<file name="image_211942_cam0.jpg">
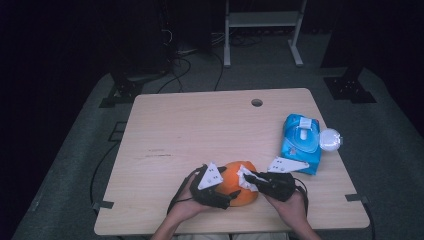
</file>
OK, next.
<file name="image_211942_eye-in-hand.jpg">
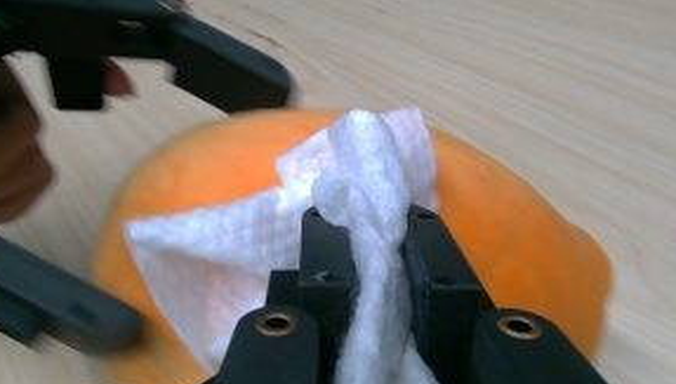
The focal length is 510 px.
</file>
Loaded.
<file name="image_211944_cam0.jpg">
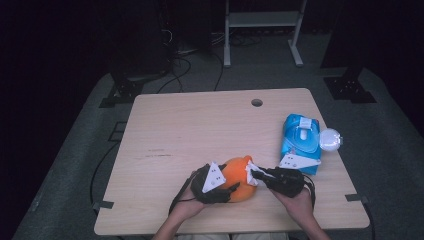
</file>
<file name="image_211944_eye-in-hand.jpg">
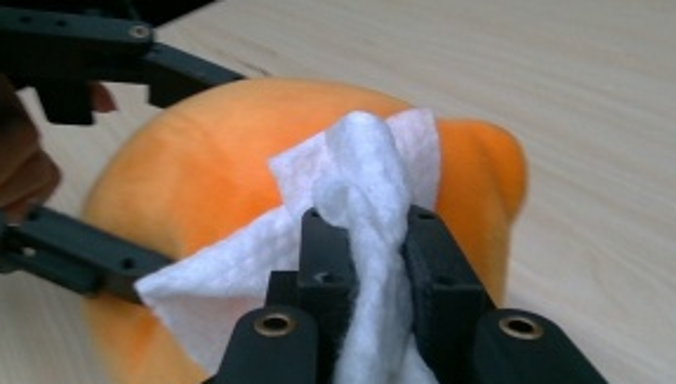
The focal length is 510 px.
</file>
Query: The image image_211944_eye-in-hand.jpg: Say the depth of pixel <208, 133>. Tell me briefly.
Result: I'd say 12.7 centimeters.
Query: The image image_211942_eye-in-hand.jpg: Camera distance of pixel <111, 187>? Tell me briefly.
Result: The camera is 28.5 centimeters from pixel <111, 187>.
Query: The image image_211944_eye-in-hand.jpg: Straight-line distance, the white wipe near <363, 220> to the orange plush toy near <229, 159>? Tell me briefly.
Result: 4.4 centimeters or so.
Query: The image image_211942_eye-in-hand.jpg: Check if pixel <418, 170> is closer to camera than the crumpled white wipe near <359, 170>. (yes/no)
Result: no
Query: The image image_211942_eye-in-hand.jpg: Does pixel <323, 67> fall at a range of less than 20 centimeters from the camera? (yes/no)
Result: no
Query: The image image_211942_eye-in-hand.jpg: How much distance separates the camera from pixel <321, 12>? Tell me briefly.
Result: That's 40.8 centimeters.
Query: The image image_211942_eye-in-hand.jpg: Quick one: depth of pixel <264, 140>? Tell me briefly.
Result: Pixel <264, 140> sits about 13.4 centimeters away.
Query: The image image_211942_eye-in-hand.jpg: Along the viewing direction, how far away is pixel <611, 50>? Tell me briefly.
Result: I'd estimate 31.8 centimeters.
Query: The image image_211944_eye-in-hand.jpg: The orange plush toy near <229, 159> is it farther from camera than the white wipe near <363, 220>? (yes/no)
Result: yes
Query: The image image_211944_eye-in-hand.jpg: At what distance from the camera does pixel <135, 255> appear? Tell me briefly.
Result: 10.8 centimeters from the camera.
